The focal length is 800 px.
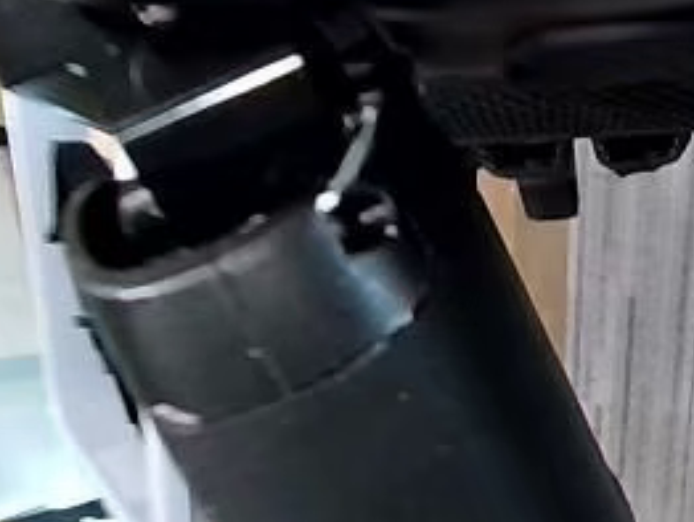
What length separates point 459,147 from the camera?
0.08 meters

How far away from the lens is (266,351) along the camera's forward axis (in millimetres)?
72

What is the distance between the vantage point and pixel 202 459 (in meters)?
0.08

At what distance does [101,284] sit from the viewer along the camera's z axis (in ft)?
0.24

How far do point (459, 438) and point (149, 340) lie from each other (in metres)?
0.03

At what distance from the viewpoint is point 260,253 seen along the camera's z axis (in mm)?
70

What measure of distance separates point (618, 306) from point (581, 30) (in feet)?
2.84

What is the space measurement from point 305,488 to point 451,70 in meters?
0.04

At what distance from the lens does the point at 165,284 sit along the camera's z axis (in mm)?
72

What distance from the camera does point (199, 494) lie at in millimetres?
79

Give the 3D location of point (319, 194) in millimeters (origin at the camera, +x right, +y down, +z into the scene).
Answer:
(-2, -5, 70)

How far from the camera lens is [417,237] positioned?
0.237ft

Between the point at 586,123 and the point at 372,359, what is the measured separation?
0.03m

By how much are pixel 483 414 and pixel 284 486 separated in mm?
19

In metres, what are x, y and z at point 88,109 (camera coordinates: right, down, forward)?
(-0.021, -0.013, 0.078)

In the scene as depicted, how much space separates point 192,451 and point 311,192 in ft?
0.09

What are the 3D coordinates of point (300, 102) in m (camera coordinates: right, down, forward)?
(-0.003, -0.013, 0.069)

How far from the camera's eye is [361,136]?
0.232ft
